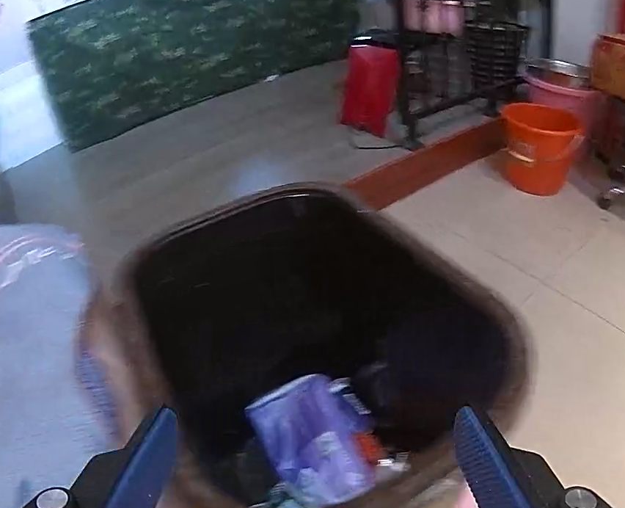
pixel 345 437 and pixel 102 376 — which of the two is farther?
pixel 345 437

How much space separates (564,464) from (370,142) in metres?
1.194

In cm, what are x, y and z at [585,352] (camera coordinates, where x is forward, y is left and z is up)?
(88.2, -62.5, -21.3)

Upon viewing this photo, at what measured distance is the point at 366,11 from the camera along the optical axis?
2.531 m

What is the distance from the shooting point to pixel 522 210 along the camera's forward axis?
4.433 feet

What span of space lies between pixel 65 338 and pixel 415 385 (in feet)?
0.890

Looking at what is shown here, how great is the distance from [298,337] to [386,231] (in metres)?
0.183

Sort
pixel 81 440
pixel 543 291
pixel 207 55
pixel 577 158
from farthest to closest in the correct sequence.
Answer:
pixel 207 55, pixel 577 158, pixel 543 291, pixel 81 440

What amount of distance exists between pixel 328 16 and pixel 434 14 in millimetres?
1339

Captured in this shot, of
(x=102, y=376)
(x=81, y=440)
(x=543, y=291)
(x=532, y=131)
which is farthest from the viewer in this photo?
(x=532, y=131)

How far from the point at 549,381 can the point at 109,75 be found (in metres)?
2.147

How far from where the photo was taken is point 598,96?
4.577ft

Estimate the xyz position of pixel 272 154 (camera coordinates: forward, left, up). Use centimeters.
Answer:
(157.1, 14.1, 35.3)

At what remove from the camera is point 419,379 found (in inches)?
13.79

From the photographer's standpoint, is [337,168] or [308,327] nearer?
[308,327]

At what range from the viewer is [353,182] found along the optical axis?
133.7cm

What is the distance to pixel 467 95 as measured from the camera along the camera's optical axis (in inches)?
60.61

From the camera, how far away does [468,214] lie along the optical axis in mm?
1363

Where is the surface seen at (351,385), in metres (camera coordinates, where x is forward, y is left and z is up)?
(0.474, -0.042, -0.141)

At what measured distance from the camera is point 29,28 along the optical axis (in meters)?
1.582

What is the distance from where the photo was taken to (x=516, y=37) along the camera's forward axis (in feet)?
5.297

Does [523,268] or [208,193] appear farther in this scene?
[208,193]

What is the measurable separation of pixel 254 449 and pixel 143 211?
1083 millimetres
